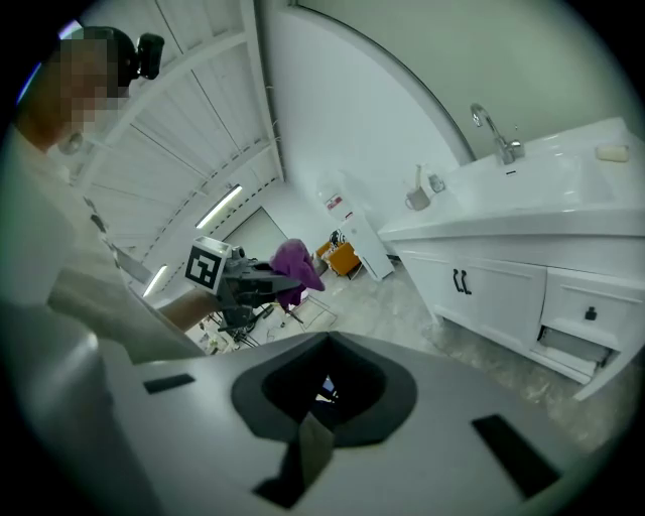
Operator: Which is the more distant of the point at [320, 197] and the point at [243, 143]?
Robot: Ranking the point at [320, 197] and the point at [243, 143] by depth, the farther comes out as the point at [243, 143].
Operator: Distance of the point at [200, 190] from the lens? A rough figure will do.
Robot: The distance between the camera and the point at [200, 190] comes out to 2.2 metres.
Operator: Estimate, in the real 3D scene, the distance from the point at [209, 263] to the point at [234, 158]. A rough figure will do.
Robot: The 3D distance between the point at [209, 263] and the point at [234, 158] comes to 3.2 metres.
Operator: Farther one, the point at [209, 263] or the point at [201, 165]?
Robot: Ranking the point at [209, 263] and the point at [201, 165] by depth, the farther comes out as the point at [201, 165].
